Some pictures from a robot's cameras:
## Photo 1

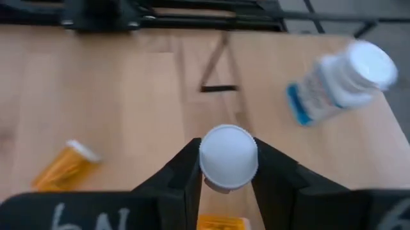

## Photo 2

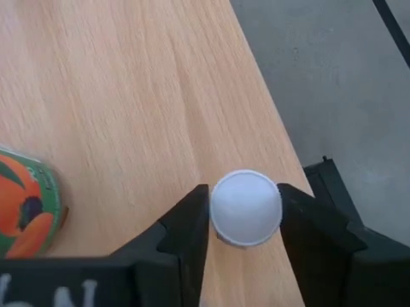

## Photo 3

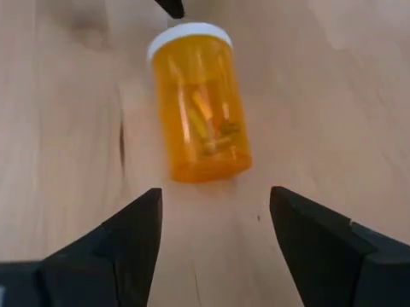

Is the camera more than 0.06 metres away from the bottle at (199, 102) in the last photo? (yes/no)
Yes.
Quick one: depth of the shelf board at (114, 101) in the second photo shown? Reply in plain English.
Looks like 0.168 metres.
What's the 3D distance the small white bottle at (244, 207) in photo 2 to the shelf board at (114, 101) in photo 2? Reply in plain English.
The distance is about 0.110 metres.
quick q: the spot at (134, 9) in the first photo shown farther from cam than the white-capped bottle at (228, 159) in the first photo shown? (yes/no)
Yes.
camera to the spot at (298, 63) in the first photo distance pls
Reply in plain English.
That's 0.251 metres.
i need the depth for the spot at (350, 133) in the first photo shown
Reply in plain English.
Looks like 0.234 metres.
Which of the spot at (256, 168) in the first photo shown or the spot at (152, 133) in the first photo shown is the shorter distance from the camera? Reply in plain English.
I'd say the spot at (256, 168) in the first photo shown.
